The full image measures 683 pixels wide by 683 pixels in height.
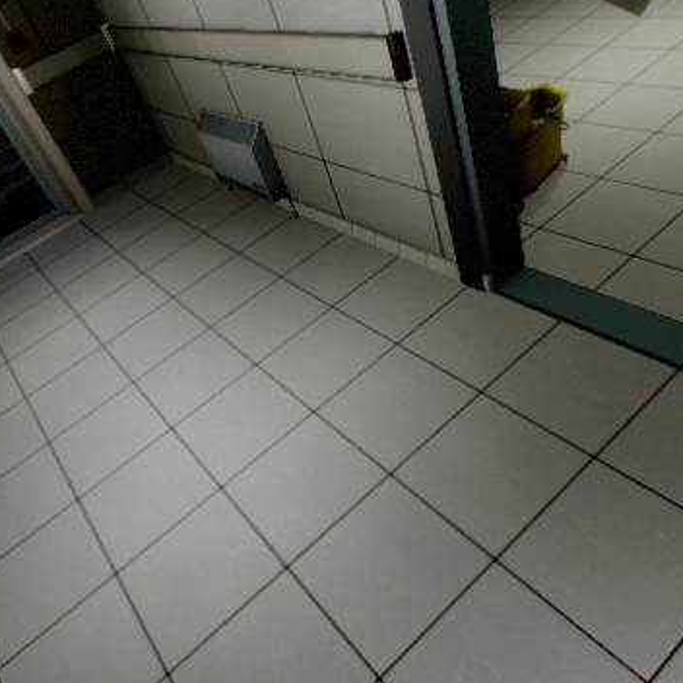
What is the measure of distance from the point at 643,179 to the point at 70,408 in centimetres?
319

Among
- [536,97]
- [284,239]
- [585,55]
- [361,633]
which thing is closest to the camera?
[361,633]

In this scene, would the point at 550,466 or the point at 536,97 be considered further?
the point at 536,97

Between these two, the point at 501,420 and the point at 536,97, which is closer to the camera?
the point at 501,420

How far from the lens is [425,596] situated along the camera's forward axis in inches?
77.6

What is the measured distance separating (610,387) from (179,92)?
11.8 ft

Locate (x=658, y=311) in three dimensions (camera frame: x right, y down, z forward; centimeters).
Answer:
(127, -12, 254)

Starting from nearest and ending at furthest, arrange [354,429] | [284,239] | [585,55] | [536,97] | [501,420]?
[501,420] → [354,429] → [536,97] → [284,239] → [585,55]

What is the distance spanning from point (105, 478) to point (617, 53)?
4.29 metres

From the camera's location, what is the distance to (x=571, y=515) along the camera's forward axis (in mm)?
2028

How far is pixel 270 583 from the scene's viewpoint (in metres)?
2.16

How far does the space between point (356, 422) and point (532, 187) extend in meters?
1.65

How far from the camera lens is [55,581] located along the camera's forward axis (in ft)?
7.97

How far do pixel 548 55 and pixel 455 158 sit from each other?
2846 mm

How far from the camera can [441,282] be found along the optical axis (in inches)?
122

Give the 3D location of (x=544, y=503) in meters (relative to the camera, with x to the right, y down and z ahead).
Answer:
(0.66, 0.53, 2.08)

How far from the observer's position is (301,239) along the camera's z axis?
149 inches

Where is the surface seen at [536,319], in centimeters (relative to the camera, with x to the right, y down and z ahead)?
(84, -10, 271)

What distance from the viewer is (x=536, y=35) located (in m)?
5.05

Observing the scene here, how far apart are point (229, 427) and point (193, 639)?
0.92m

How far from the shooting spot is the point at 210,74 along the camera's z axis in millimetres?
3830

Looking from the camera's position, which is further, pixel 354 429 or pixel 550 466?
pixel 354 429

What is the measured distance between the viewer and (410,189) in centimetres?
292
